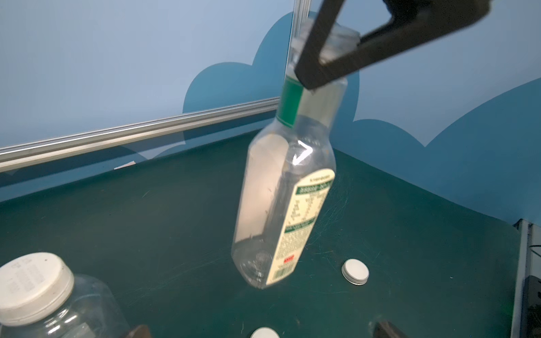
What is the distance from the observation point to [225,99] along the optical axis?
26.74 inches

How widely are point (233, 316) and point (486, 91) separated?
635mm

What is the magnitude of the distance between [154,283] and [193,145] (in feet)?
1.327

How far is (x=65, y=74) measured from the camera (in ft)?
1.377

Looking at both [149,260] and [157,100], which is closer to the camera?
[149,260]

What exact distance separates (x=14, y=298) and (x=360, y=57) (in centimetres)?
20.9

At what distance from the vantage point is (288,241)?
0.186 metres

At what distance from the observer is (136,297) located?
0.272 meters

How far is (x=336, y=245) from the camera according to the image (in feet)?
1.287

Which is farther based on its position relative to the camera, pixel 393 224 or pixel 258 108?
pixel 258 108

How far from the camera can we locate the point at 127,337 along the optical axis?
72 mm

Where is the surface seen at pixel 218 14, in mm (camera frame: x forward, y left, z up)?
(576, 123, 333)

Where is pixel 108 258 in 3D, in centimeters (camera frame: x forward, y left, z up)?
(31.2, 23.5, -12.1)

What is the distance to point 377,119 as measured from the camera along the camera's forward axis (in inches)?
26.20

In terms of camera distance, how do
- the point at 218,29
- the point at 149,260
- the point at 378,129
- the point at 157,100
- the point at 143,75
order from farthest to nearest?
the point at 378,129 → the point at 218,29 → the point at 157,100 → the point at 143,75 → the point at 149,260

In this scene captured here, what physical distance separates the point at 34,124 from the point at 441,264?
0.757m

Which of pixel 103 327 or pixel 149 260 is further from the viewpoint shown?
pixel 149 260

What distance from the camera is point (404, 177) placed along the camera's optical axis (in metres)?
0.650

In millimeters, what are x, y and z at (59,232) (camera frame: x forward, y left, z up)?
(336, 330, -93)

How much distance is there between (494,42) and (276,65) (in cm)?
50.0

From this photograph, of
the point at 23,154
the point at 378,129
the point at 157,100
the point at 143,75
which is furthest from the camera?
the point at 378,129

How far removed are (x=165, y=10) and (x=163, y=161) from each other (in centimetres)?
28.9

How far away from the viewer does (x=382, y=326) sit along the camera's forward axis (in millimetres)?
79
